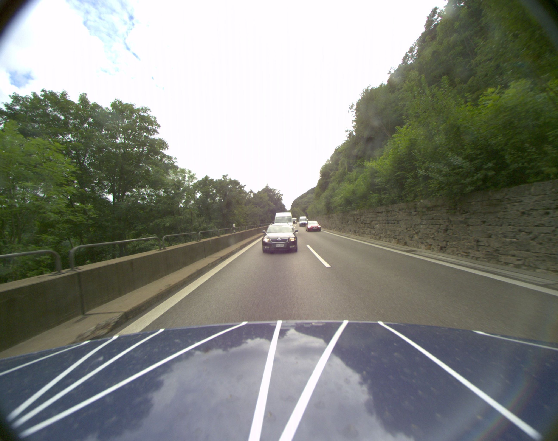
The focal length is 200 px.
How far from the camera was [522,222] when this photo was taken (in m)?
5.14

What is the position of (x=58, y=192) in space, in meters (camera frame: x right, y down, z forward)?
(-9.81, -1.34, 8.69)

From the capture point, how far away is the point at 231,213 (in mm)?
31712

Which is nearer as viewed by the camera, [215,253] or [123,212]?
[215,253]

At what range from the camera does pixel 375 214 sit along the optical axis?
13.8 metres

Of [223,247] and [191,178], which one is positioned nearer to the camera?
[223,247]

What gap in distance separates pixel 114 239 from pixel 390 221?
23143 millimetres

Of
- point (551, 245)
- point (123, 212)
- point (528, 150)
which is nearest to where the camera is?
point (551, 245)

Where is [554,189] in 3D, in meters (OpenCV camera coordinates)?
(6.56, -0.79, 4.68)

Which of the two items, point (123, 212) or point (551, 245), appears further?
point (123, 212)

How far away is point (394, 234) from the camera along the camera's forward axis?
1091cm

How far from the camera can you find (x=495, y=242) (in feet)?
18.8

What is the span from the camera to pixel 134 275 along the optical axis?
14.3ft

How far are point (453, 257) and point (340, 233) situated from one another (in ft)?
46.5

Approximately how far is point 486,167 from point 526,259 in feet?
9.61

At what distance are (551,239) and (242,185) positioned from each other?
27.6m

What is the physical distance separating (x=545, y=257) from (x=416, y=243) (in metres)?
4.44

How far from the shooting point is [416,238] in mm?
9164

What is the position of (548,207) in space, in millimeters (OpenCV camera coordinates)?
(6469, -366, 4721)

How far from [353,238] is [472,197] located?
9551 millimetres

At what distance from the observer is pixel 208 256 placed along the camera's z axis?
8.47 meters

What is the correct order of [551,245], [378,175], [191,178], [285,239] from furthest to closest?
[191,178] > [378,175] > [285,239] > [551,245]

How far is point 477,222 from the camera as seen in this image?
20.8ft
